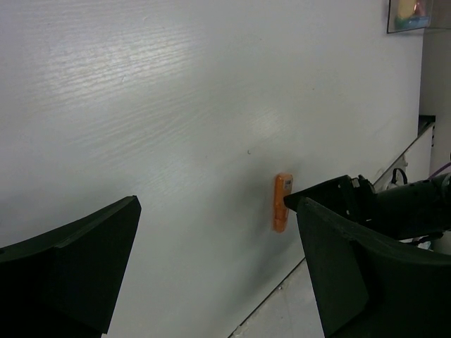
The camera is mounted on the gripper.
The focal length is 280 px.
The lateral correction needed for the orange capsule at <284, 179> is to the right.
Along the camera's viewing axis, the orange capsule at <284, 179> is 14.5 inches out.
